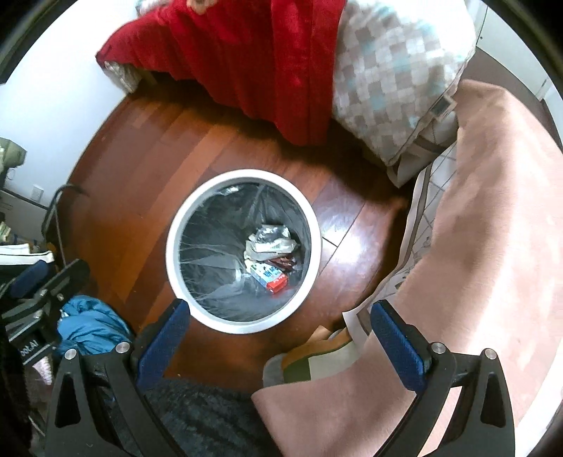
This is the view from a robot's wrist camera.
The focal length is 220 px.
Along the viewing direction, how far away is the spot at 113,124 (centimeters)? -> 92.4 centimeters.
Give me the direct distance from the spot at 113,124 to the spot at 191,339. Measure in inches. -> 52.9 inches.
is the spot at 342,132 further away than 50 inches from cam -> No.
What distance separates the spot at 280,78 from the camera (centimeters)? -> 35.9 centimeters.
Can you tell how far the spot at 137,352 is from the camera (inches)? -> 2.4 inches.
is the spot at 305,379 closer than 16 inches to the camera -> Yes.
